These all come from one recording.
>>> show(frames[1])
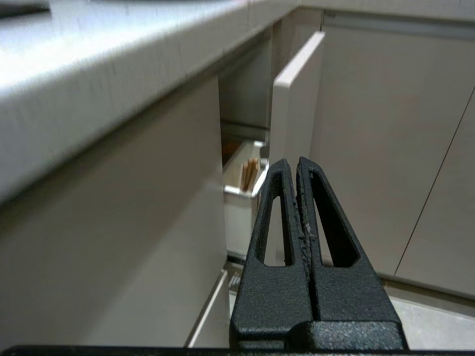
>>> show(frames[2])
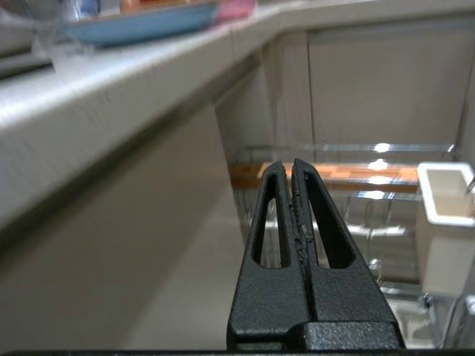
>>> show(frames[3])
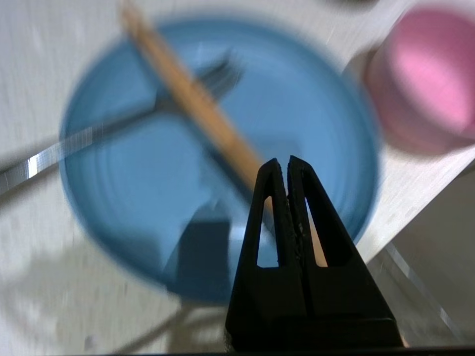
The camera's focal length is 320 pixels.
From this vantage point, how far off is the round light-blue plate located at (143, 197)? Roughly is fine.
Roughly 200 millimetres from the viewpoint.

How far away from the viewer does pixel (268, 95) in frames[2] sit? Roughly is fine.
Looks like 682 millimetres.

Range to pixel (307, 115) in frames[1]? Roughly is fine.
Roughly 562 millimetres.

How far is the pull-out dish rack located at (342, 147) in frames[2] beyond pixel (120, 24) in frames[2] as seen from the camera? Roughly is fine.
Looks like 402 millimetres.

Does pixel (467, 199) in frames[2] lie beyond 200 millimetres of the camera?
yes

